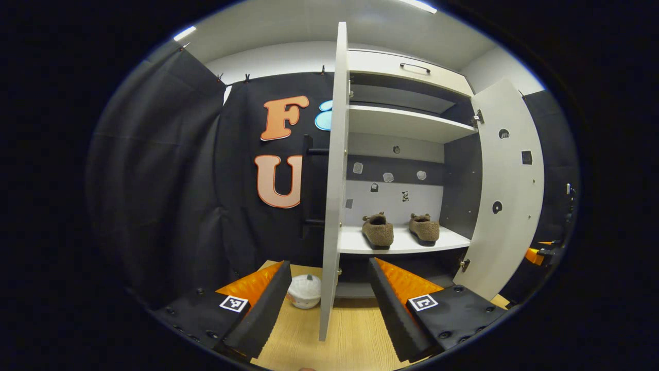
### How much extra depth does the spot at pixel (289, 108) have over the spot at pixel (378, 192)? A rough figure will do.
My estimate is 0.19 m.

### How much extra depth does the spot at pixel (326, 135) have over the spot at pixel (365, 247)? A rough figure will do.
My estimate is 0.43 m.

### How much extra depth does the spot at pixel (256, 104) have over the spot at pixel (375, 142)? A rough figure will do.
My estimate is 0.22 m.

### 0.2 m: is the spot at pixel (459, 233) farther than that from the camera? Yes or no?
Yes

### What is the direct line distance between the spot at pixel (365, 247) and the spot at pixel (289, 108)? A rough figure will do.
It comes to 1.00 m.

